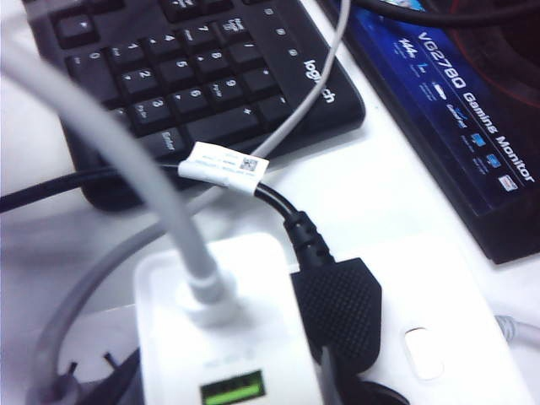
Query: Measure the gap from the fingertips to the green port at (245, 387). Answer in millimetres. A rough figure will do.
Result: 18 millimeters.
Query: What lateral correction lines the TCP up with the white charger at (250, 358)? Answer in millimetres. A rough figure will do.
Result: 4 millimeters right.
